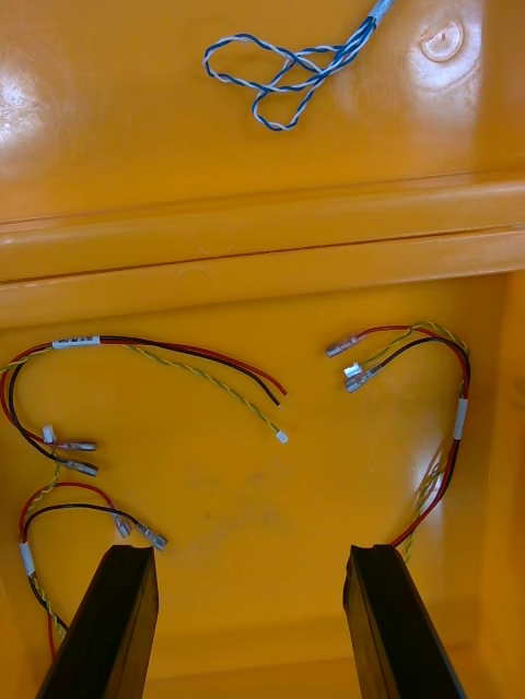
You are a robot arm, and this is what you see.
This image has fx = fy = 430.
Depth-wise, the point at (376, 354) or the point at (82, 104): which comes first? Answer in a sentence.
The point at (82, 104) is in front.
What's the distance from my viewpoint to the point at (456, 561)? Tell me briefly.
Somewhere near 27.5 cm.
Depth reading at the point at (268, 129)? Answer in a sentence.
It's roughly 18.9 cm from the lens.
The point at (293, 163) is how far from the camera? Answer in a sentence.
The depth is 19.5 cm.
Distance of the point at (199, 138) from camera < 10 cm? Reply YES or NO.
NO
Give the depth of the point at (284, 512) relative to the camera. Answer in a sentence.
Its depth is about 25.4 cm.
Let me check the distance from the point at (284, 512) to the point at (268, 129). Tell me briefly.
Just about 20.5 cm.
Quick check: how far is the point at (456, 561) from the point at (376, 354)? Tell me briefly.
Around 15.8 cm.
